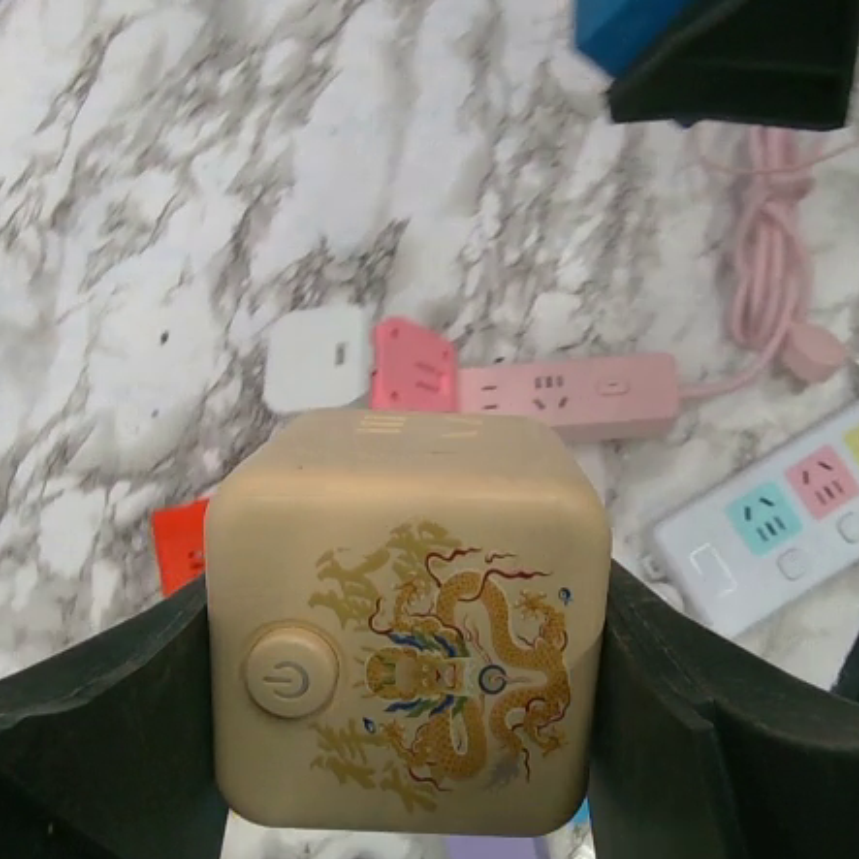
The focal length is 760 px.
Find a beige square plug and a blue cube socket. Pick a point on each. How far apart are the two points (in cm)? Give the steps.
Beige square plug: at (408, 563), depth: about 10.3 cm
Blue cube socket: at (763, 514), depth: about 44.1 cm
Gap in the image plane: about 18.6 cm
Depth gap = 44.1 - 10.3 = 33.8 cm
Straight-line distance = sqrt(gap in the image plane^2 + depth gap^2) = sqrt(18.6^2 + 33.8^2) = 38.6 cm
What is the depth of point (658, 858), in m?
0.089
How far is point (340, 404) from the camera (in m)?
0.391
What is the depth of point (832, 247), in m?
0.498
